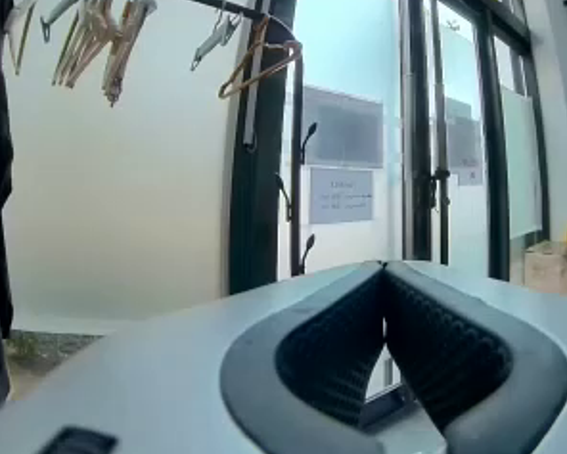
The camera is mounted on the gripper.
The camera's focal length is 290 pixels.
Which is further into the scene, the thin hooked pole @ 295,192 or the point at 474,359?
the thin hooked pole @ 295,192
Tell me if the point at 539,223 is beyond 0.84 meters from the camera. Answer yes or no.
yes
Is the distance from the camera to the point at 401,98 smaller than the distance from the camera to the point at 190,219? Answer yes or no.
no
Estimate depth: the point at 387,225.
1.217 meters
